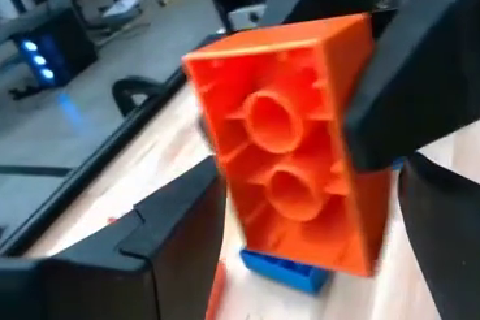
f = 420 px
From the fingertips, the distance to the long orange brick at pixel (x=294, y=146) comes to 3.2 cm.
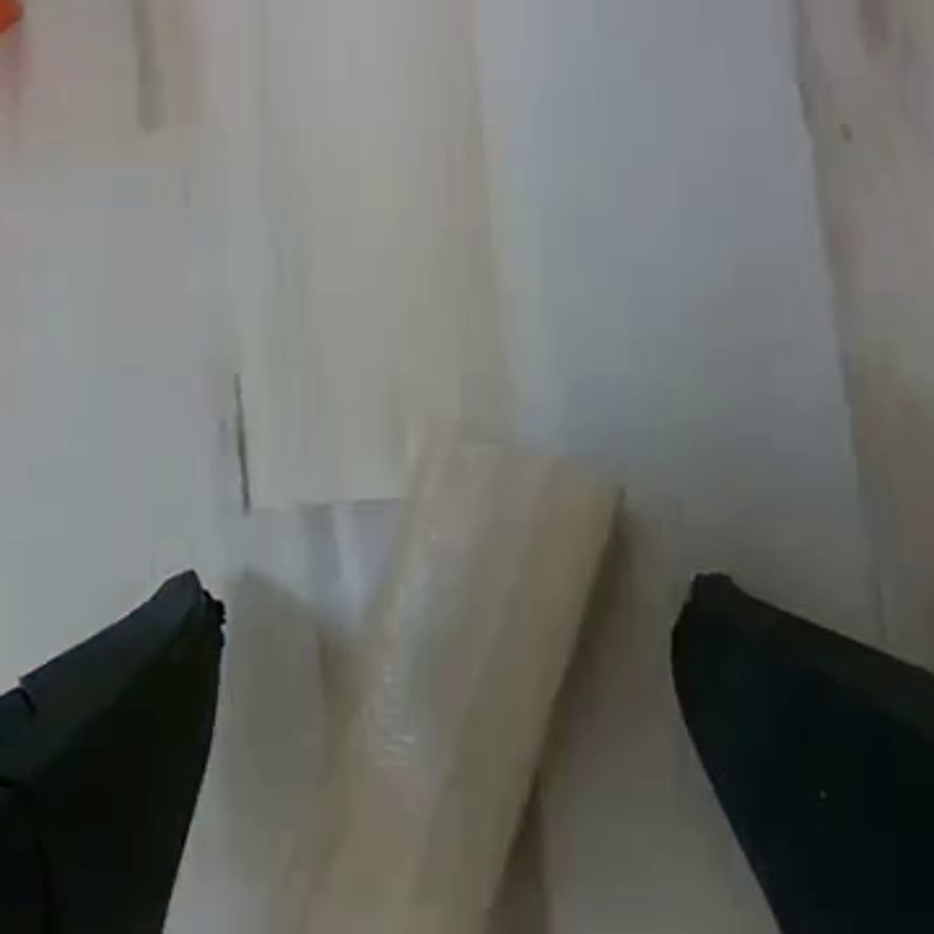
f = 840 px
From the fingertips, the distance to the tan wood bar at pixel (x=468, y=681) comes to 1.6 cm.
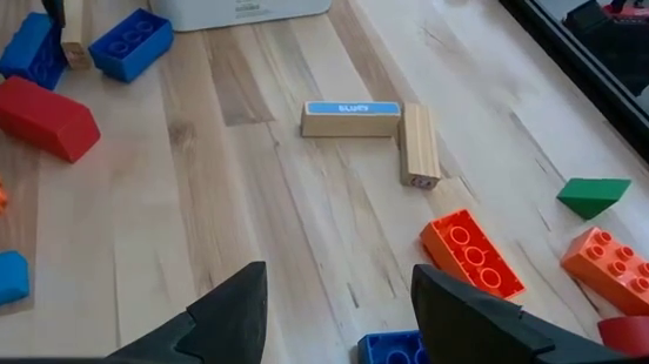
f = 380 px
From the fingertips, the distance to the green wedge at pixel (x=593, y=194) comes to 27.4 cm.
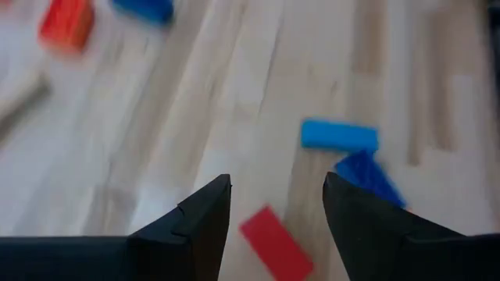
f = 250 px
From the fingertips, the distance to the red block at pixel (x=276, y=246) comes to 10.5 cm.
